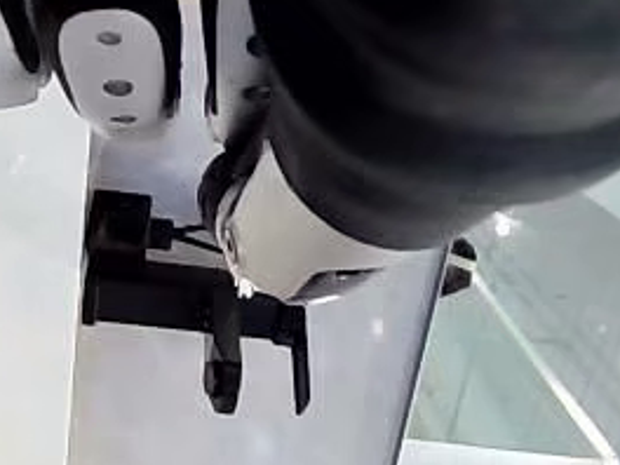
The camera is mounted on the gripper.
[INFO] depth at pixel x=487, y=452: 78.7cm.
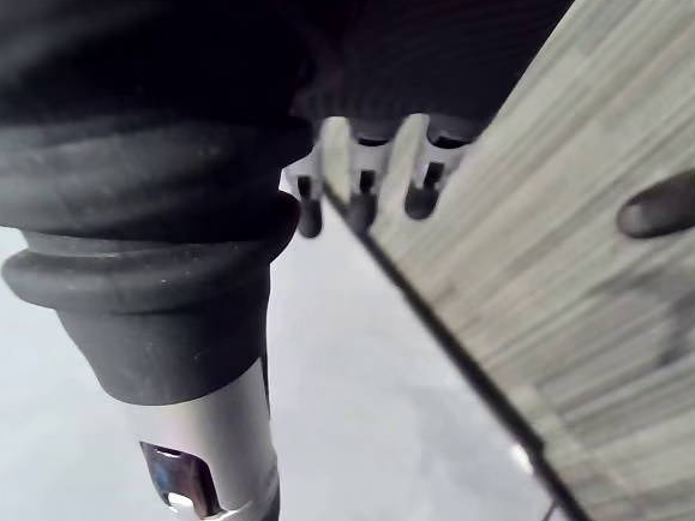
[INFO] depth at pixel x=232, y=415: 6.8cm.
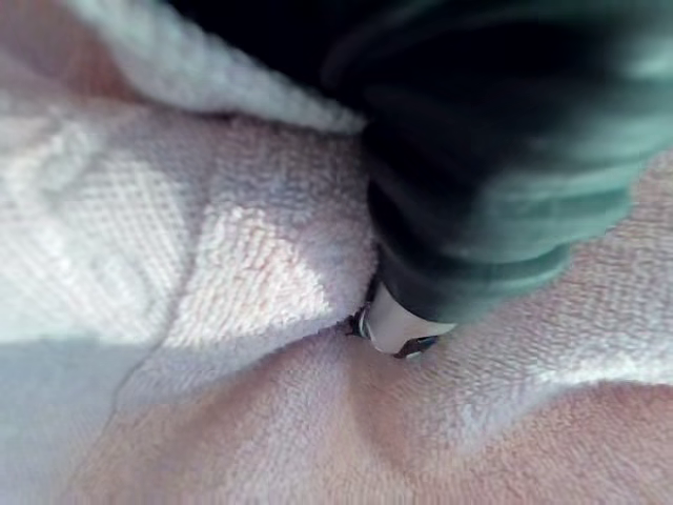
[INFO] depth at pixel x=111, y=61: 7.5cm.
